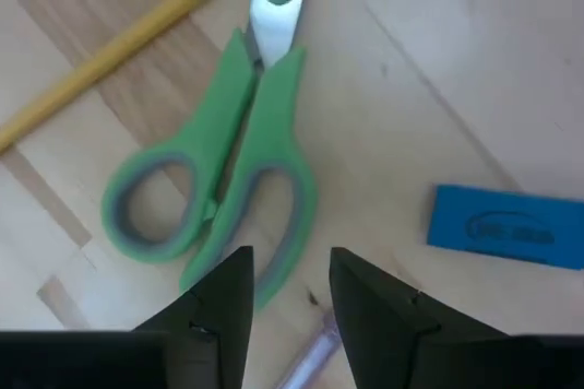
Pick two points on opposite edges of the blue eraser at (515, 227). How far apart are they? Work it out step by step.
Physical size ≈ 2.0 cm
Opposite edges: (512, 258), (520, 195)
Apparent size = √((520 − 512)² + (258 − 195)²) = 64 px
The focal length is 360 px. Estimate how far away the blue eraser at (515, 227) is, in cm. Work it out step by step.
Distance = focal length × physical size / apparent size = 360 × 2.0 / 64 = 11.2 cm
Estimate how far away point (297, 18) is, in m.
0.112
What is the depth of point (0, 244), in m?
0.158
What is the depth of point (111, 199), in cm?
13.8
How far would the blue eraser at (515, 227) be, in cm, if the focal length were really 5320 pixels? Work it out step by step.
Distance = focal length × physical size / apparent size = 5320 × 2.0 / 64 = 166.2 cm
